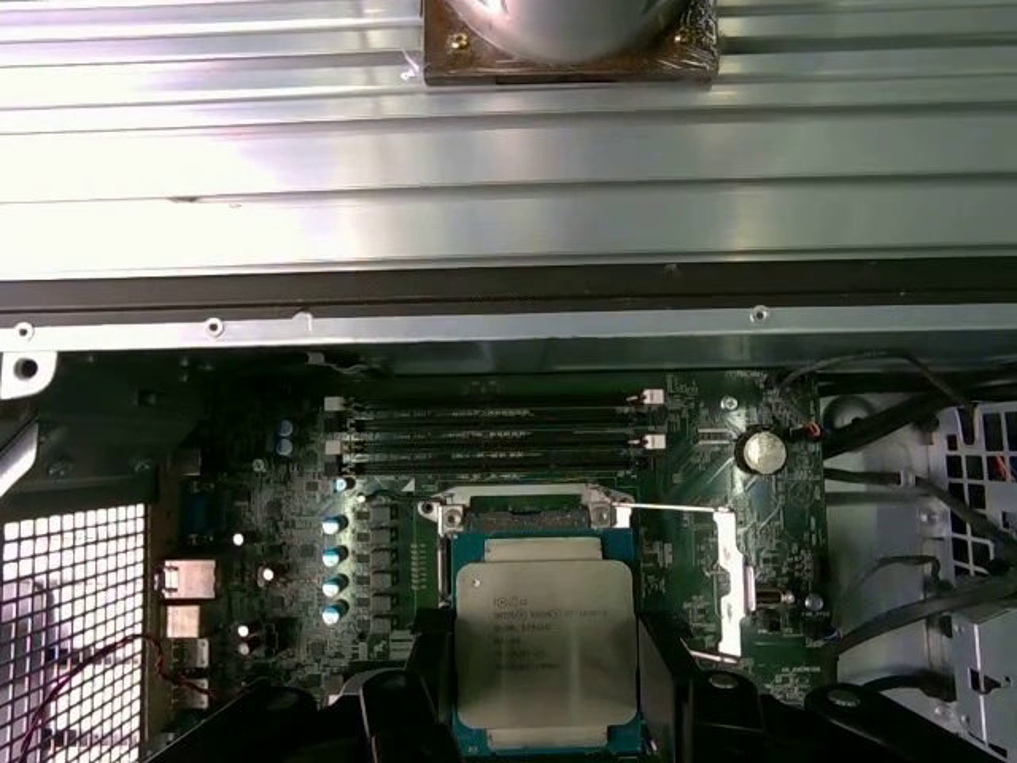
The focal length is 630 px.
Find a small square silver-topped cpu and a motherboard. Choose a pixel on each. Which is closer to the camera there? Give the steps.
Small square silver-topped cpu: at (545, 628), depth ≈ 14.5 cm
Motherboard: at (326, 484), depth ≈ 30.2 cm
Compare the depths: 14.5 < 30.2
Answer: small square silver-topped cpu
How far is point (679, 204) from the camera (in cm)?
32.4
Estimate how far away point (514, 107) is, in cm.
33.1
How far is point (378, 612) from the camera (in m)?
0.296
